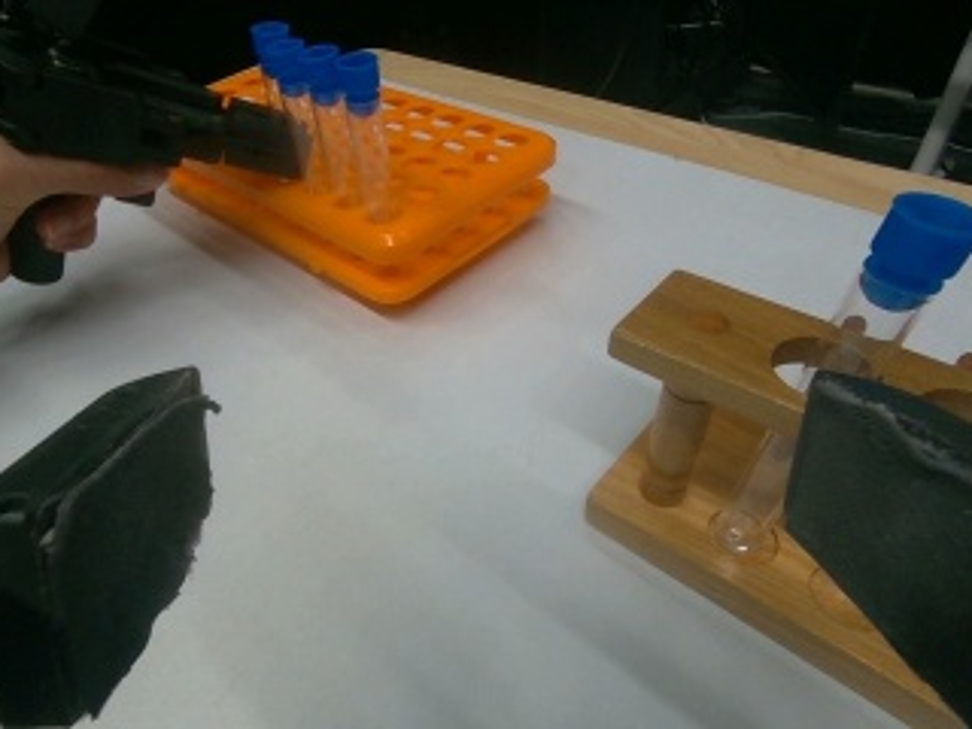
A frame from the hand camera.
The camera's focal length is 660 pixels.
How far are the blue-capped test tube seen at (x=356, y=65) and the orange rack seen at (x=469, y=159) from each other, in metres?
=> 0.096 metres
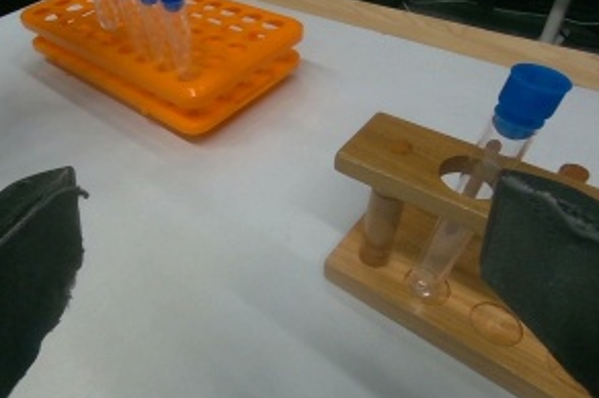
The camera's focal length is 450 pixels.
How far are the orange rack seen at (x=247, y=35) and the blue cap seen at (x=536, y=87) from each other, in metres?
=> 0.236 metres
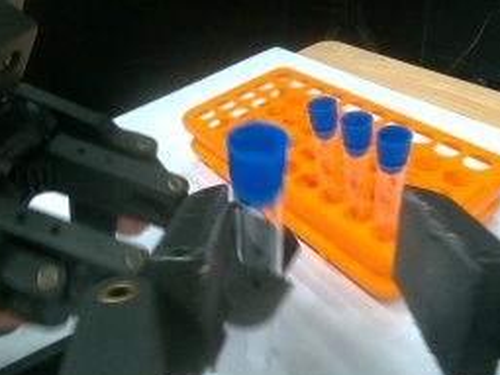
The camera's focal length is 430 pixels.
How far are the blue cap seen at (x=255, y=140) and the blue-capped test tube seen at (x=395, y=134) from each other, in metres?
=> 0.107 metres
